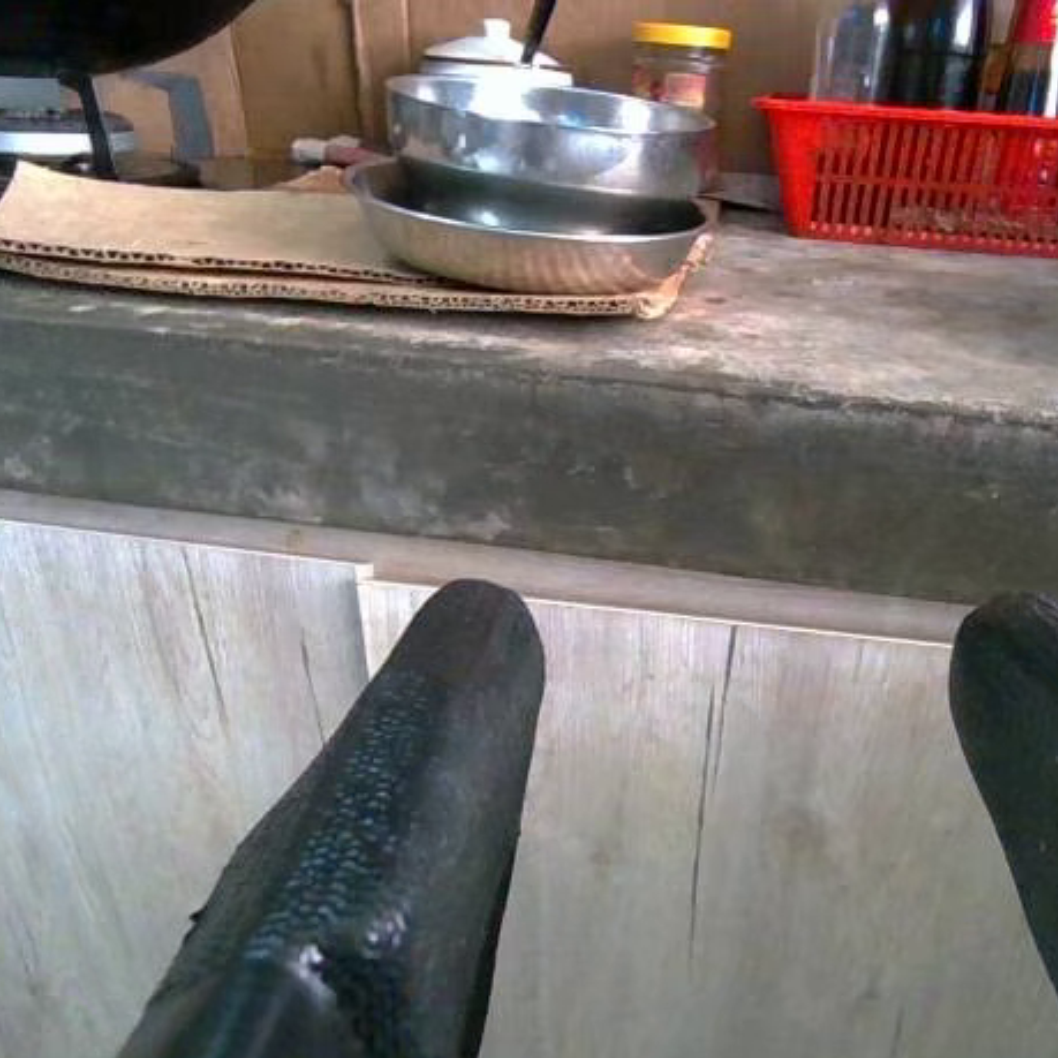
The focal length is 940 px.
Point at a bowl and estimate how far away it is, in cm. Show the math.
Pixel: (508, 243)
Opposite edges: (364, 214), (686, 257)
Size in pixels = √((686 - 364)² + (257 - 214)²) = 325 px
True size ≈ 13.0 cm
Depth = focal length × true size / size in pixels = 940 × 13.0 / 325 = 37.6 cm
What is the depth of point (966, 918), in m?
0.41
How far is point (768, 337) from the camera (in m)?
0.37
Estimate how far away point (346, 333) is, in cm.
33.8
